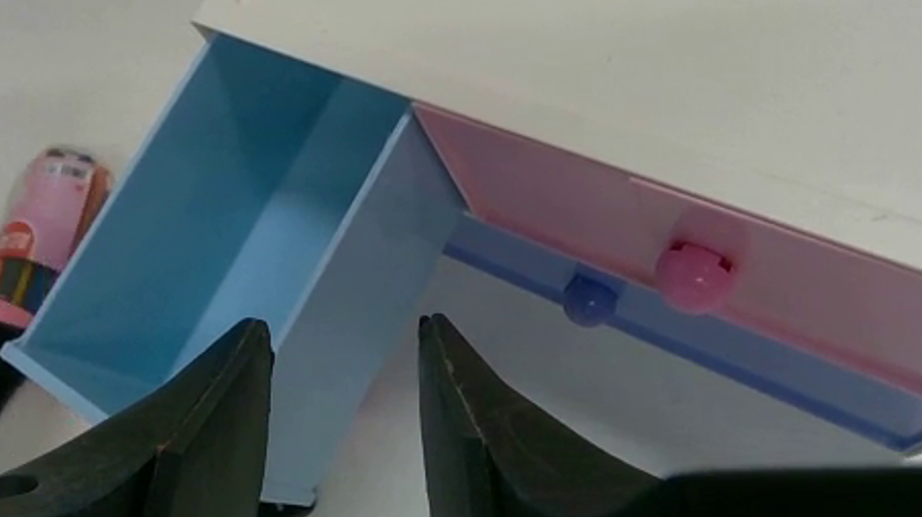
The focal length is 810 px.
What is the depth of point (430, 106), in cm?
20.2
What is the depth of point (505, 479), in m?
0.074
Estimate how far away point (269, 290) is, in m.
0.283
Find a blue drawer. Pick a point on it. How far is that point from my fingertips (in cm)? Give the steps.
Where the fingertips would meet: pixel (343, 334), depth ~ 14.9 cm
Blue drawer: pixel (290, 198), depth ~ 29.5 cm
Forward = object depth - fingertip depth = 29.5 - 14.9 = 14.6 cm
Right of the fingertips ~ -2.5 cm
Down from the fingertips ~ -3.1 cm
Total distance = sqrt(forward**2 + right**2 + down**2) = sqrt(14.6**2 + (-2.5)**2 + (-3.1)**2) = 15.1 cm
